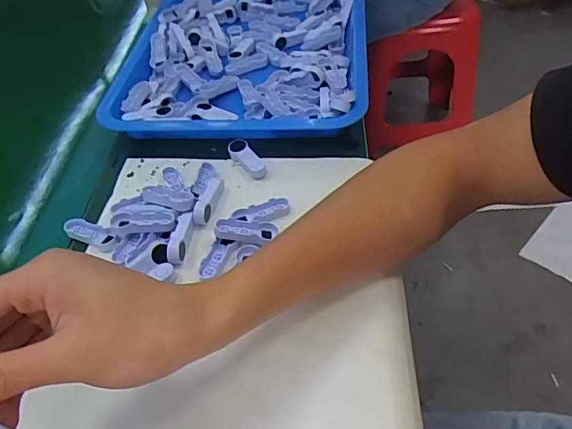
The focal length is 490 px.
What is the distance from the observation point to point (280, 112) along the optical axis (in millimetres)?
480

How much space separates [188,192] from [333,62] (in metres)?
0.222

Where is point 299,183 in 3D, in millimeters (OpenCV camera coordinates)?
(13, -28, 439)

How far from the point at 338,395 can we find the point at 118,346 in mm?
139

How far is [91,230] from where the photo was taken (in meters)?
0.402

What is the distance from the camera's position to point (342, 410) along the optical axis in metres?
0.289

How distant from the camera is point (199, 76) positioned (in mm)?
539

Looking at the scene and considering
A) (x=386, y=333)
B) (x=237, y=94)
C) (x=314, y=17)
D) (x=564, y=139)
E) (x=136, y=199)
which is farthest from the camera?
(x=314, y=17)

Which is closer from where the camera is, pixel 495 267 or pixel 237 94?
pixel 237 94

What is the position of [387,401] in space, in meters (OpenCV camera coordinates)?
(0.062, 0.114, 0.298)

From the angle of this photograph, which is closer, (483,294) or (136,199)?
(136,199)

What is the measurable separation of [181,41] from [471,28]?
3.065 ft

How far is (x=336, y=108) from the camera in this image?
0.446 meters

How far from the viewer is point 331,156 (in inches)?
17.61

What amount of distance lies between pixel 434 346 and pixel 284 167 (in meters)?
0.799

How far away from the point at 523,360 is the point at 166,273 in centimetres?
94.5

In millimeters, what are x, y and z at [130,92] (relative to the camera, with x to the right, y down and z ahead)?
(-163, -128, 508)

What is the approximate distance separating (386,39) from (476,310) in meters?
0.701

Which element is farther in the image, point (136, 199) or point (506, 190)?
point (136, 199)

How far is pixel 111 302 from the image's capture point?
0.227 m

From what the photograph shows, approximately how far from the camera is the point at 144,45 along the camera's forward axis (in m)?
0.565

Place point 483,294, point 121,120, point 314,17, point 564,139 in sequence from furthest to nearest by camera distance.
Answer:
point 483,294, point 314,17, point 121,120, point 564,139

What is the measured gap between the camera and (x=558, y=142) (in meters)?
0.273
